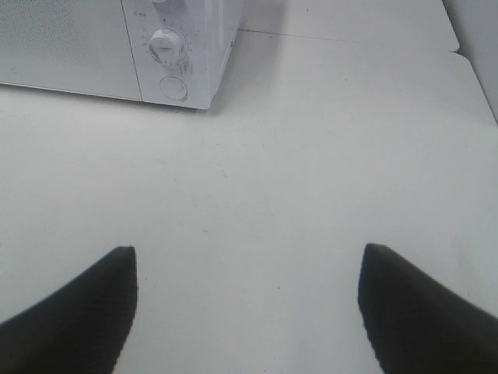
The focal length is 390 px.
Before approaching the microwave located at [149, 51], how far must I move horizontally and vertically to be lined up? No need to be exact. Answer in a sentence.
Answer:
To center the microwave located at [149, 51] on the tool axis, the gripper moves 0.11 m to the left and 0.04 m up.
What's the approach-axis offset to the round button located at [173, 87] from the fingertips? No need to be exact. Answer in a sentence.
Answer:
Projected onto the approach axis, the distance from the fingertips to the round button located at [173, 87] comes to 0.41 m.
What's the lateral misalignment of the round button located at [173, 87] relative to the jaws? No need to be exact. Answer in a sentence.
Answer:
The arm's lateral step to align the jaws with the round button located at [173, 87] is 0.09 m to the left.
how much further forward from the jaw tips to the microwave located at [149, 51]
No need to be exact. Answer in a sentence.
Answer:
Looking down the gripper's axis, the fingertips are behind the microwave located at [149, 51] by 0.37 m.
